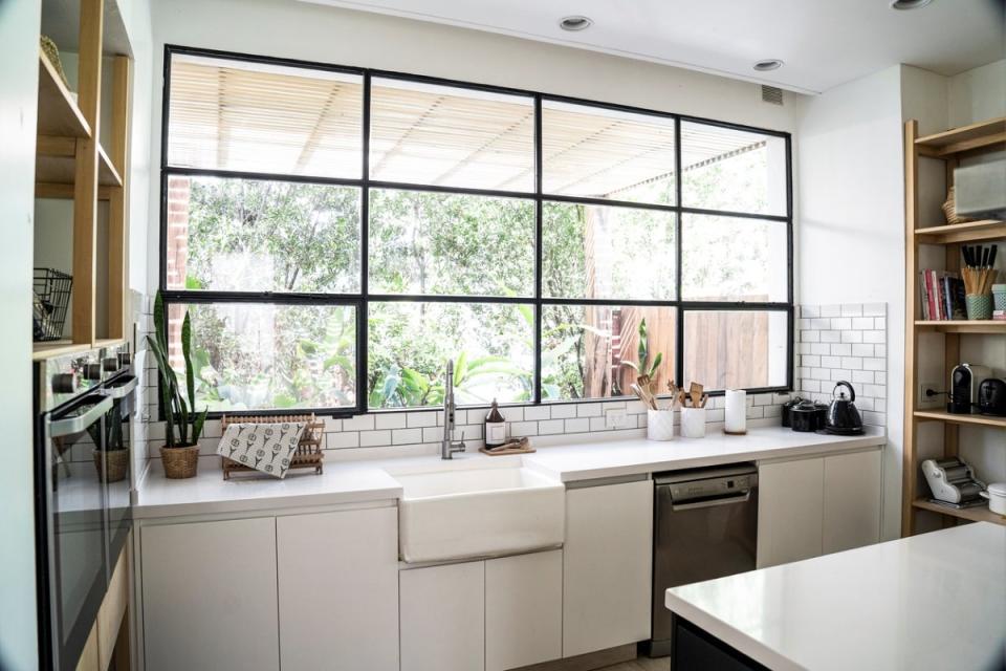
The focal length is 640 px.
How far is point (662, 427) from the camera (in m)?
3.54
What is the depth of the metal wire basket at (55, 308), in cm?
162.3
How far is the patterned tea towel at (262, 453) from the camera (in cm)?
255.3
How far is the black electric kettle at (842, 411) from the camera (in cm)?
369.3
